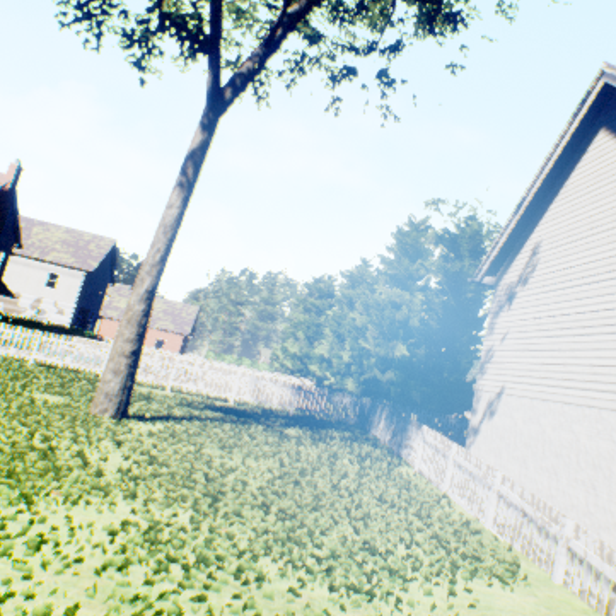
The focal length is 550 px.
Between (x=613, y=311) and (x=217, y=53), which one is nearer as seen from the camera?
(x=613, y=311)

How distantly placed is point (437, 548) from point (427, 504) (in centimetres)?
297

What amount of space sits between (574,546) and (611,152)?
8.71 meters

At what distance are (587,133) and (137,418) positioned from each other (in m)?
13.4

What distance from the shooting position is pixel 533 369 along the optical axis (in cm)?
1283

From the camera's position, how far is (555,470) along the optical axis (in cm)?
1109

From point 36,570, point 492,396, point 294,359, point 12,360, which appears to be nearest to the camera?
point 36,570

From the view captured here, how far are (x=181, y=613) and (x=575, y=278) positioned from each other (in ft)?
34.3

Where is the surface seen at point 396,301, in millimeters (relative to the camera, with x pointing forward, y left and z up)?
(35398, -5990, 482)

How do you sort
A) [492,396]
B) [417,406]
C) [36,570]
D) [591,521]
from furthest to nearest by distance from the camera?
1. [417,406]
2. [492,396]
3. [591,521]
4. [36,570]

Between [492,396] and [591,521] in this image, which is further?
[492,396]

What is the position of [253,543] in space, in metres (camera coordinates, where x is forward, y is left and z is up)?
(6.96, 0.60, -2.84)

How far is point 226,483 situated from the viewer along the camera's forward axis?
9.63 metres

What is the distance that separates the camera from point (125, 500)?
777cm

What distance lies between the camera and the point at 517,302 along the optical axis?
47.1 ft

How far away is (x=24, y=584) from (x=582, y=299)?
10791 millimetres

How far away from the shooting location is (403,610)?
5.90 metres

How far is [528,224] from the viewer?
14708 millimetres

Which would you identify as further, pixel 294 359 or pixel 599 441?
pixel 294 359

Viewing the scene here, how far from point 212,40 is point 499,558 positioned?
13.9 m

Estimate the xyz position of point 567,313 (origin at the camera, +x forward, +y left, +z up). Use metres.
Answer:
(11.88, -6.02, -0.12)

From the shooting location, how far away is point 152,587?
531 centimetres

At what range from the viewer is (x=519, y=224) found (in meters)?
14.7
